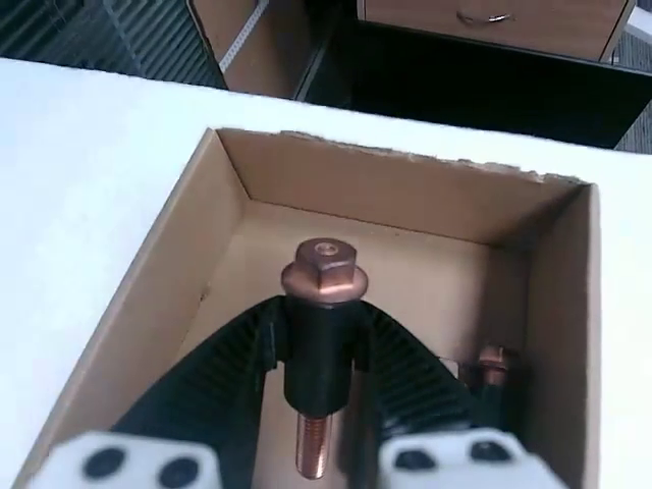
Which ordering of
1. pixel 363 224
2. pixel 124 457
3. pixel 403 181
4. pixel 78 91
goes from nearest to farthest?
pixel 124 457 < pixel 403 181 < pixel 363 224 < pixel 78 91

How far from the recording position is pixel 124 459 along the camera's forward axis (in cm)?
7.3

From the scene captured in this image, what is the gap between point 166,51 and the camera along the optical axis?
87.5 cm

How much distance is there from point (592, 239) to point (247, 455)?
0.438 feet

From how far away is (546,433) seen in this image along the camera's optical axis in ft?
0.504

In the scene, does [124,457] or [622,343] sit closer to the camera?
[124,457]

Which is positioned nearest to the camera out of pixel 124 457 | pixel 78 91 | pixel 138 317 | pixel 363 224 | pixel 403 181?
pixel 124 457

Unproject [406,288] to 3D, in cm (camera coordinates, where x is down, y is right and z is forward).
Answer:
(2.3, 3.8, 20.4)

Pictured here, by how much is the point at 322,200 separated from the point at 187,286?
0.243 feet

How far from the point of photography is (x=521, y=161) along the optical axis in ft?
0.782

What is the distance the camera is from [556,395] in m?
0.155

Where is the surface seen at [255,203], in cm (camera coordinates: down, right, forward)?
(-1.8, -3.4, 23.8)

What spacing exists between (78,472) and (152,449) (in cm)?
1.1

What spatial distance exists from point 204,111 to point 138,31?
653mm

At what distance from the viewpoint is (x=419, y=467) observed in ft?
0.242

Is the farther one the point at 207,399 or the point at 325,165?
the point at 325,165

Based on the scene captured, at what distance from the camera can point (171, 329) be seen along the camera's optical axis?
193mm

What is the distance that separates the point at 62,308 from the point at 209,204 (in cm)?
9.1

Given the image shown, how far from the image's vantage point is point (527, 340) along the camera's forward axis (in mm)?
188

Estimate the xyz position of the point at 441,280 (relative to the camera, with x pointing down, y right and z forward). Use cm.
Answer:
(1.9, 5.3, 20.4)

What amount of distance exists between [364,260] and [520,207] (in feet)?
0.230

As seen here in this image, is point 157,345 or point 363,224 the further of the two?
point 363,224

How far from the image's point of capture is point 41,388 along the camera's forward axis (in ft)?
0.668
